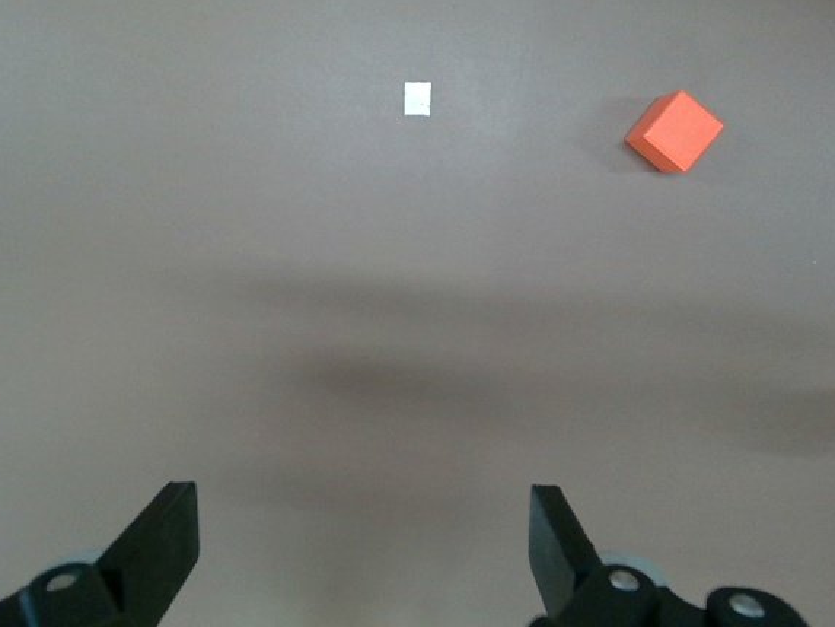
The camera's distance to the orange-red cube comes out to 471 mm.
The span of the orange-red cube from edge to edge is 59 mm.
